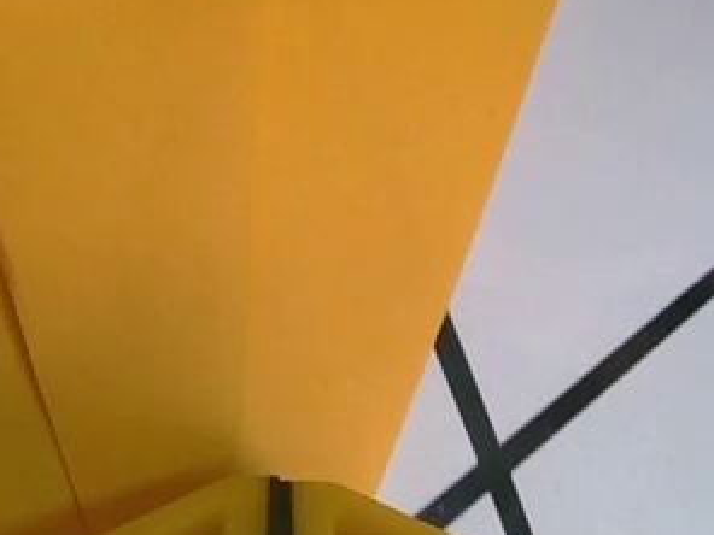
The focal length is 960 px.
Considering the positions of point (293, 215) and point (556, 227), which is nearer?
point (293, 215)

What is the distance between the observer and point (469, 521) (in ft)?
0.38

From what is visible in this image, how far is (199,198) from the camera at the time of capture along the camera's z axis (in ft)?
0.30

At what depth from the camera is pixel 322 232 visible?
0.336ft

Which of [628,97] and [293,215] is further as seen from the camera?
[628,97]

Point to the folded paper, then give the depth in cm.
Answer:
(225, 136), 9.5 cm

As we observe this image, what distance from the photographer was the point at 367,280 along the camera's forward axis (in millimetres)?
106

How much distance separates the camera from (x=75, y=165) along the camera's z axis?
8.5cm

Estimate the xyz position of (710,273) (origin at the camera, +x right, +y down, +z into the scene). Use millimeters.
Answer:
(52, 1, 146)

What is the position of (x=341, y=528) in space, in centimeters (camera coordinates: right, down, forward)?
(-0.2, 2.2, 8.4)

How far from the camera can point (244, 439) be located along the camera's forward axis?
0.317 ft

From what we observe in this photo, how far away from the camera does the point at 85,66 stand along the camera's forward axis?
0.09 meters

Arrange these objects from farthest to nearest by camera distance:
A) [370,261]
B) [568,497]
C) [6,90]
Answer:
[568,497]
[370,261]
[6,90]

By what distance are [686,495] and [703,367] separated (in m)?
0.02

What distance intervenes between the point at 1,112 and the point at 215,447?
0.04 m

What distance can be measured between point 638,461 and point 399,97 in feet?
0.20

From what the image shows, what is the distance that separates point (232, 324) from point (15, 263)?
0.02 m

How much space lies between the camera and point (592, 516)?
13.0cm
